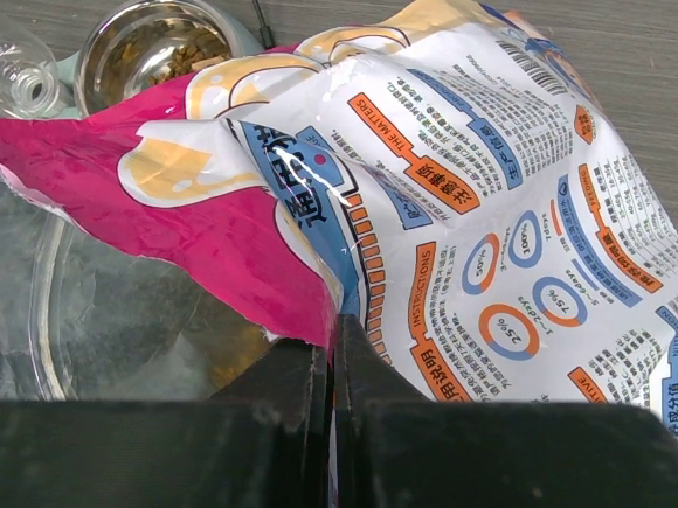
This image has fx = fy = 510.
### In terms of depth, which comes first from the camera: pixel (336, 99) or pixel (244, 223)?
A. pixel (244, 223) B. pixel (336, 99)
A.

### What is the direct line distance between pixel (514, 202) and pixel (505, 115)?
A. 0.7 inches B. 1.4 inches
B.

### How far back from the lens is pixel (64, 201)?
A. 46.6 inches B. 5.3 inches C. 22.5 inches D. 10.9 inches
B.

### What's the distance from my viewpoint to pixel (400, 222)?
A. 6.0 inches B. 11.5 inches
A.

### Find which of pixel (264, 270) and pixel (505, 115) lies farther from the camera.
A. pixel (264, 270) B. pixel (505, 115)
B.

### What's the depth to pixel (514, 202)?
A. 7.2 inches B. 30.5 inches C. 18.8 inches D. 11.6 inches
A.

### Using depth, how far is pixel (336, 99) from pixel (244, 223)?
A. 2.8 inches B. 2.0 inches
A.

